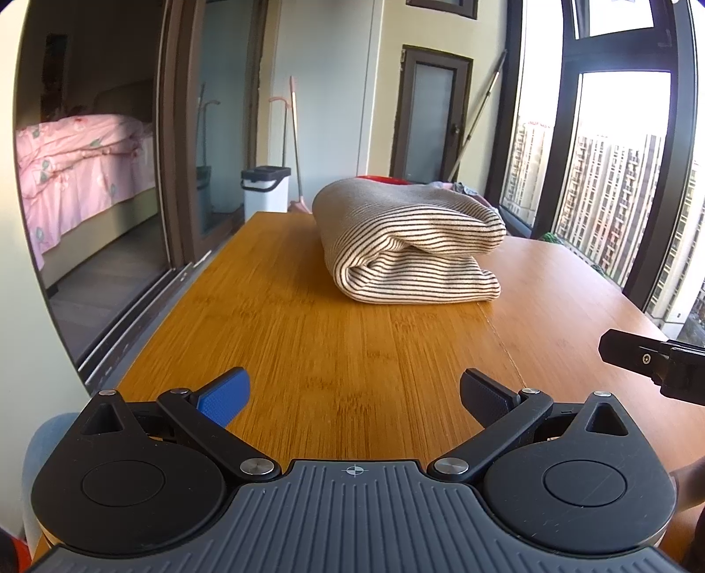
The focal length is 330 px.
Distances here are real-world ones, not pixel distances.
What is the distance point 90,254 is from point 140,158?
58.7 centimetres

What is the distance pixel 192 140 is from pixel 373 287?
3.800ft

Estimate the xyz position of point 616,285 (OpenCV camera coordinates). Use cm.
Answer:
(91.2, -2.2, 86.5)

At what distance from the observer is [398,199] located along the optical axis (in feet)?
0.919

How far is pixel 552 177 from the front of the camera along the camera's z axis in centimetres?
123.2

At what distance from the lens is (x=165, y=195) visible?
1.068 meters

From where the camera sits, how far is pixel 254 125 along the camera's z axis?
174.3 cm

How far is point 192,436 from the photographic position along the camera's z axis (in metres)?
0.066

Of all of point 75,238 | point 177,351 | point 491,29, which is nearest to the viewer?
point 177,351

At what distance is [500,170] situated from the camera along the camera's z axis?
1.812 meters

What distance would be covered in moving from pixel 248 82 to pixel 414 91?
3.249ft

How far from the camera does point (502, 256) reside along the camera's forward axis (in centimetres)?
41.4

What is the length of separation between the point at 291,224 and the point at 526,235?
143.3 cm

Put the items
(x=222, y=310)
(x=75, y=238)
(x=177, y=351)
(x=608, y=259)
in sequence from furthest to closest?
(x=75, y=238) → (x=608, y=259) → (x=222, y=310) → (x=177, y=351)

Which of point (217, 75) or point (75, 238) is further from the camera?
point (217, 75)

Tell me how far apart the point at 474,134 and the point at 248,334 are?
2.021m

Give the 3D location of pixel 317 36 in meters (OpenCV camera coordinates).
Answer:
(-0.200, -1.494, 1.492)

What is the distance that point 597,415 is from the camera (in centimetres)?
6.8

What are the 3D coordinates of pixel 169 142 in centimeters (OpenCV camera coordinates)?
(-67.5, -55.4, 99.3)

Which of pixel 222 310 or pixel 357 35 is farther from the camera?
pixel 357 35

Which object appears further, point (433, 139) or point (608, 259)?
point (433, 139)

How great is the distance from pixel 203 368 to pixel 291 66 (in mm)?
1978

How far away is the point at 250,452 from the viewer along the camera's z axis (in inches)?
2.49
